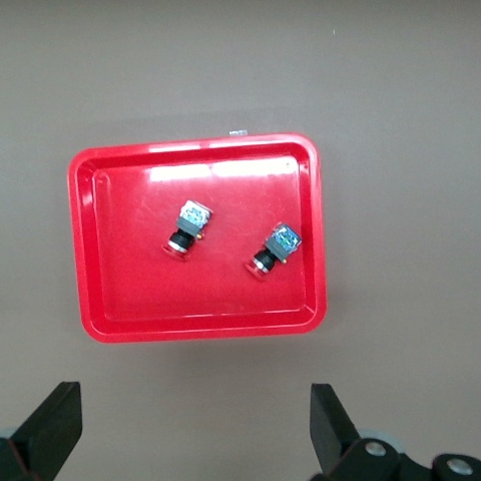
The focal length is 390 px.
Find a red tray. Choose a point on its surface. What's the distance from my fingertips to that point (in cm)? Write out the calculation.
Where the fingertips would meet: pixel (197, 391), depth: about 16.4 cm
Red tray: pixel (260, 180), depth: about 53.1 cm
Ahead = object depth - fingertip depth = 53.1 - 16.4 = 36.7 cm
Right of the fingertips: about 6.3 cm
Down from the fingertips: about -15.0 cm
Total distance = sqrt(ahead^2 + right^2 + down^2) = sqrt(36.7^2 + 6.3^2 + (-15.0)^2) = 40.1 cm
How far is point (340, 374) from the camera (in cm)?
54.7
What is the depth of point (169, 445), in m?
0.568
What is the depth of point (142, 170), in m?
0.537
